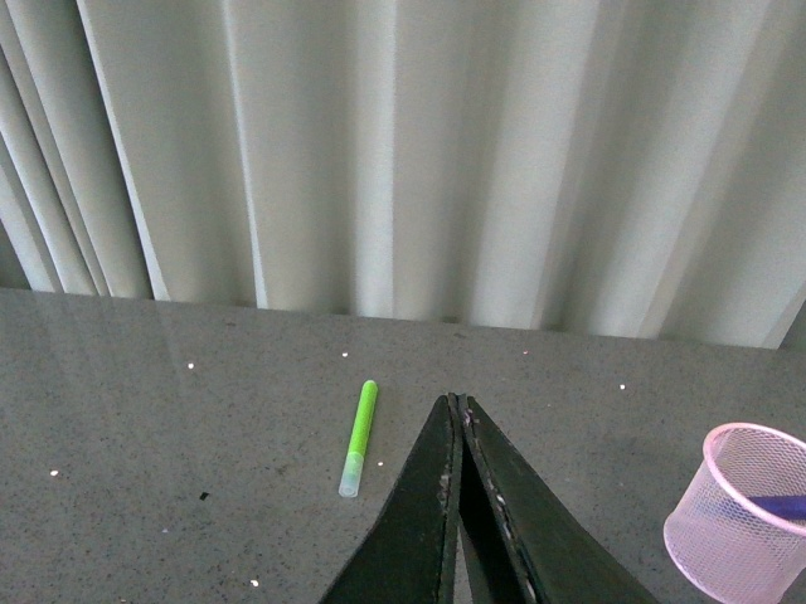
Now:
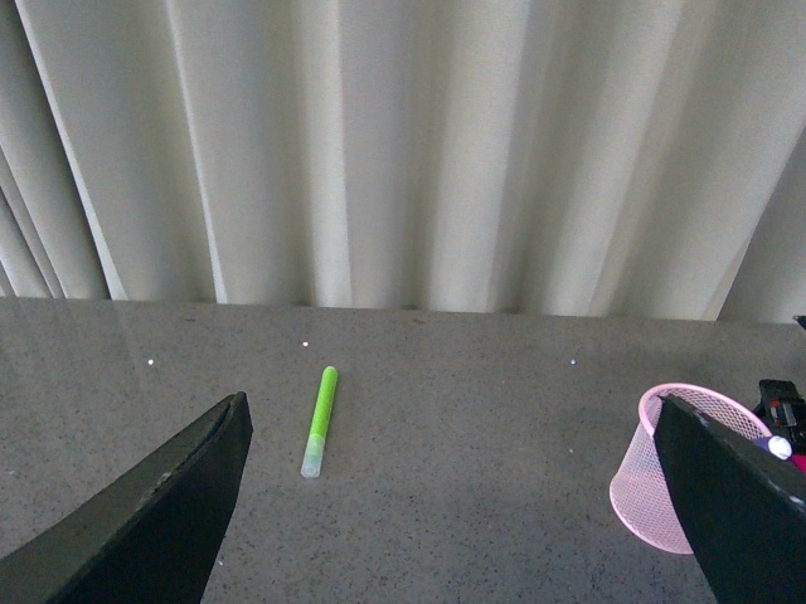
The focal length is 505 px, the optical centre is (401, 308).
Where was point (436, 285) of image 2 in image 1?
[480, 298]
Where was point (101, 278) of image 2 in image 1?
[145, 277]
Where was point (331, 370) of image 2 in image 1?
[371, 384]
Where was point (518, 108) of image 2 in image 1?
[577, 120]
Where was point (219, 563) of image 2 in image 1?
[254, 583]
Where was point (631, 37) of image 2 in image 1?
[705, 47]
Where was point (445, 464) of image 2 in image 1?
hidden
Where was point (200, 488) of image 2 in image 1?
on the gripper
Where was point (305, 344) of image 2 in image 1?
[344, 354]
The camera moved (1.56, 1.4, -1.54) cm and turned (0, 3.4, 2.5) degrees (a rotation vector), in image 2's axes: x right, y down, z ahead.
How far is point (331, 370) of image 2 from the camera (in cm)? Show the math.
Same point in image 1: (371, 384)
Lens distortion: small
With the camera's turn undone = (371, 384) rotated by (0, -3.4, -2.5) degrees = (344, 386)
Parallax in y = 386 − 370 = 16 px
Pixels from centre = 386 − 308 = 78 px
Depth = (focal length × move down − pixels from centre × move ahead) / parallax = (505 × 1.4 − 78 × (-1.54)) / 16 = (707 − (-120.12)) / 16 = 827.12 / 16 = 51.7 cm
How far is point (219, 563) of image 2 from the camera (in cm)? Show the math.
Same point in image 1: (254, 583)
Lens distortion: small
With the camera's turn undone = (254, 583) rotated by (0, -3.4, -2.5) degrees = (233, 595)
Parallax in y = 595 − 563 = 32 px
Pixels from centre = 595 − 308 = 287 px
Depth = (focal length × move down − pixels from centre × move ahead) / parallax = (505 × 1.4 − 287 × (-1.54)) / 32 = (707 − (-441.98)) / 32 = 1148.98 / 32 = 35.9 cm
